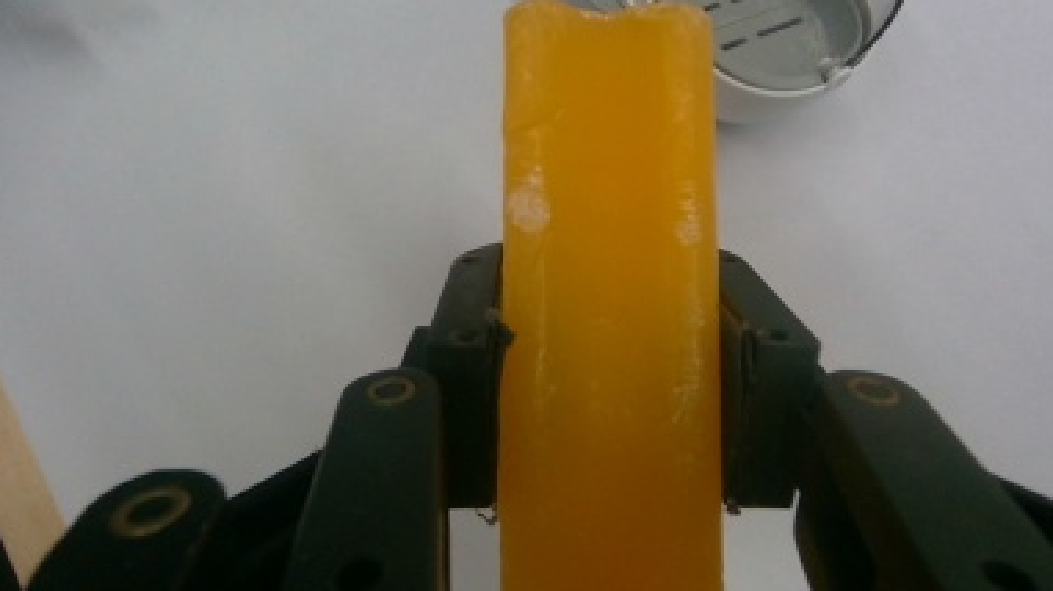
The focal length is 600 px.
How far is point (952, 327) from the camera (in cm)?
22.4
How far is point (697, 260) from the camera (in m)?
0.085
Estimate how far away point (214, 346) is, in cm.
21.6
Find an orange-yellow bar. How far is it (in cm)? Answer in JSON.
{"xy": [612, 492], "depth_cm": 8.2}
